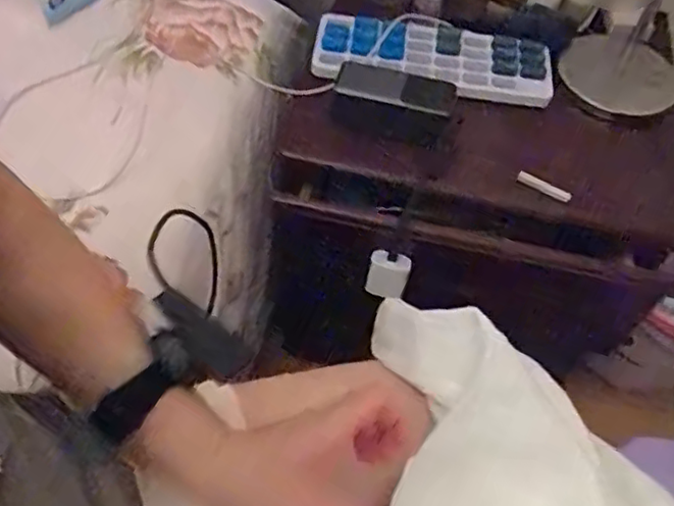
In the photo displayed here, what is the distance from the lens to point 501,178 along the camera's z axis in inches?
28.01

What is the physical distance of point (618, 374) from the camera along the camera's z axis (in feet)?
3.690

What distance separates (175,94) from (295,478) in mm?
473

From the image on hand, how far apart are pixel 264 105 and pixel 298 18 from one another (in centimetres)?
19.8

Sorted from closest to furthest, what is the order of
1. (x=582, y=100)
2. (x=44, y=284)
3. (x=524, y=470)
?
(x=44, y=284)
(x=524, y=470)
(x=582, y=100)

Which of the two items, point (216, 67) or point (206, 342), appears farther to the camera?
point (216, 67)

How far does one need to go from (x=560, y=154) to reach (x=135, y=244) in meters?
0.465

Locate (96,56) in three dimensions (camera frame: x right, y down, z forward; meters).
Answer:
(-0.279, -0.228, 0.762)

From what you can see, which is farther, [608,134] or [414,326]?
[608,134]

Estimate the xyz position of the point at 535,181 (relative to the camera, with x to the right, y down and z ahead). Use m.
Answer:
(0.216, -0.078, 0.713)

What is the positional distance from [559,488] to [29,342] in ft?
1.221

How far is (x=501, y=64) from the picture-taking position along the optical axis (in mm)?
792

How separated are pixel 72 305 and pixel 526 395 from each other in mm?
318

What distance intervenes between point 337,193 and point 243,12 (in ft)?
0.871

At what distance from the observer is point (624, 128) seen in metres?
0.744

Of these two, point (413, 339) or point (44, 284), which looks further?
point (413, 339)

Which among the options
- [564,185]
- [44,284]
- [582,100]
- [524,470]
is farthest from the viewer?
[582,100]

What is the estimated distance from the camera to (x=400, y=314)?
21.59 inches

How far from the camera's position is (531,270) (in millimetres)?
705

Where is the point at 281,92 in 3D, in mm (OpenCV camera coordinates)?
(-63, -184, 753)

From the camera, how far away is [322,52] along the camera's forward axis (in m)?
0.773

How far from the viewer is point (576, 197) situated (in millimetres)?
707

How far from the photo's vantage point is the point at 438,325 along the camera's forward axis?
0.515 meters
